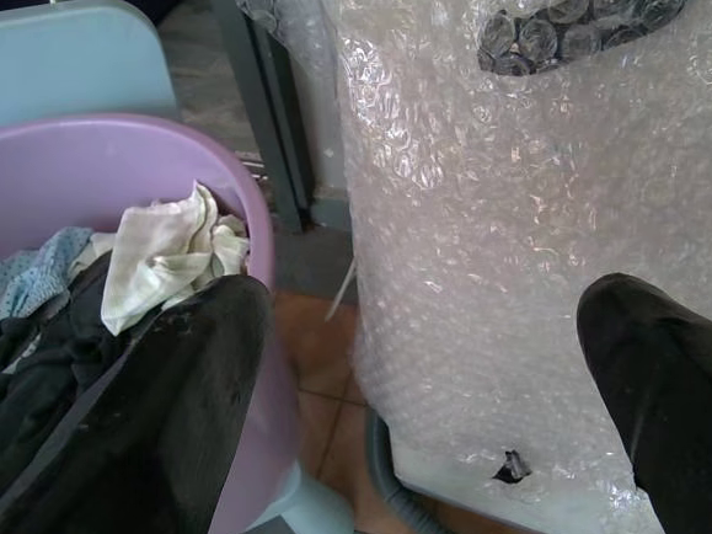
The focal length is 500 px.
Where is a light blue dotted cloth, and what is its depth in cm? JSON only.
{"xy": [33, 276], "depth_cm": 37.2}
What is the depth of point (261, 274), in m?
0.282
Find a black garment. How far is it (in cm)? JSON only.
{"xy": [78, 348], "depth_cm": 31.6}
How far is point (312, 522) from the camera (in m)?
0.637
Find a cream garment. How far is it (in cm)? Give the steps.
Position in the image: (151, 276)
Edges: (107, 279), (230, 217)
Apparent size = sqrt((230 - 107)^2 + (279 - 217)^2) = 138 px
True size: about 9.3 cm
Depth = focal length * true size / apparent size = 500 * 9.3 / 138 = 33.7 cm
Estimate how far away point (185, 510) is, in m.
0.065
